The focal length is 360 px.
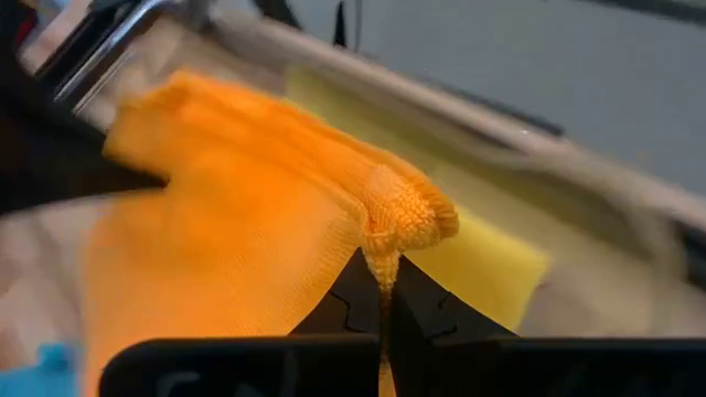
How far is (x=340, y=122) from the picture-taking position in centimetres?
26.3

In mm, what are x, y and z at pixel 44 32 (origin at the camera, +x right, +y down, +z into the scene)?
(-399, -218, 462)

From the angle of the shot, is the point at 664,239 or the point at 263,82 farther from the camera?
the point at 263,82

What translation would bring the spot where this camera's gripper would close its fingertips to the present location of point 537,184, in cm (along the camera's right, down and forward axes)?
(9.6, -2.7, 9.4)

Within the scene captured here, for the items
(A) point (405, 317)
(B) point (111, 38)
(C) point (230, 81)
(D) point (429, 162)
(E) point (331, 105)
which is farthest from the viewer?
(B) point (111, 38)

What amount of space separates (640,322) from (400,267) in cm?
15.1

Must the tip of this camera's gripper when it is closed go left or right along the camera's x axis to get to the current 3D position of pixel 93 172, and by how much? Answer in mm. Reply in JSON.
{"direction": "left", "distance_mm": 131}

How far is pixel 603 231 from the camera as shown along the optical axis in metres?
0.185

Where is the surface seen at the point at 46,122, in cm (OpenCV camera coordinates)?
(-13.4, -3.4, 15.6)

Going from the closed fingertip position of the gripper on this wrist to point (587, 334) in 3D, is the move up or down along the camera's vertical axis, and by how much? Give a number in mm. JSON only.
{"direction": "down", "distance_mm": 47}

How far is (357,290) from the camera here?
0.076 meters

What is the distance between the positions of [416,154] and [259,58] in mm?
180

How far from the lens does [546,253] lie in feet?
0.622

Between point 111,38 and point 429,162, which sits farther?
point 111,38

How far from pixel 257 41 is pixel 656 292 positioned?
32.9cm

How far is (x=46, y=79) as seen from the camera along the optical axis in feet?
1.292

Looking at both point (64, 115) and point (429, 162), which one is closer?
point (64, 115)

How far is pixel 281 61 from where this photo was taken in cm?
30.8

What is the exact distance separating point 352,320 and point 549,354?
0.113ft

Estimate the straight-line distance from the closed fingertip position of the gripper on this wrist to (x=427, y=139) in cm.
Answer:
14.6

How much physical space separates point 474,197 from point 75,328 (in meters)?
0.309

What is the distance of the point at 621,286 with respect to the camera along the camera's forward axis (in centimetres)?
17.4

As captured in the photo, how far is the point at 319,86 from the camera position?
28.2cm

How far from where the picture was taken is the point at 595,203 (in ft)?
0.624

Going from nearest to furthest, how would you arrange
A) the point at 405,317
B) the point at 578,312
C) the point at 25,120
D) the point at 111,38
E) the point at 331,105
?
the point at 405,317
the point at 25,120
the point at 578,312
the point at 331,105
the point at 111,38

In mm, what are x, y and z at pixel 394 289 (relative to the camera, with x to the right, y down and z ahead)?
(10, 20, 82)

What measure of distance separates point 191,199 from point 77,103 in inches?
12.07
